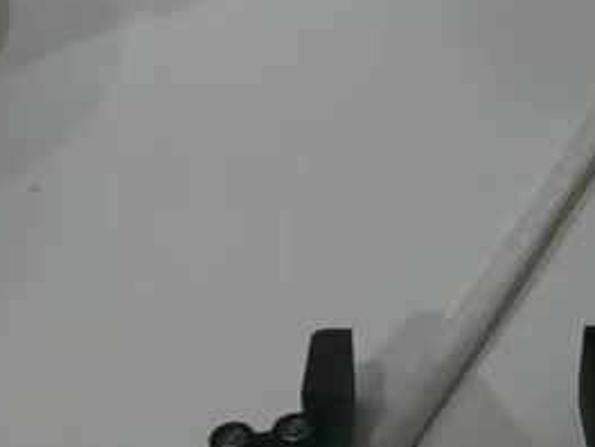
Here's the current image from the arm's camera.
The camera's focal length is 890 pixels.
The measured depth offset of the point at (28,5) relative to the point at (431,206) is 57 millimeters.
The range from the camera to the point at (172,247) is 213 millimeters.
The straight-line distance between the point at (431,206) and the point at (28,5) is 138 millimeters.
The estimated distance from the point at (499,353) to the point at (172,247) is 79 millimeters.
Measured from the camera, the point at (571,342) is 187 millimeters away.
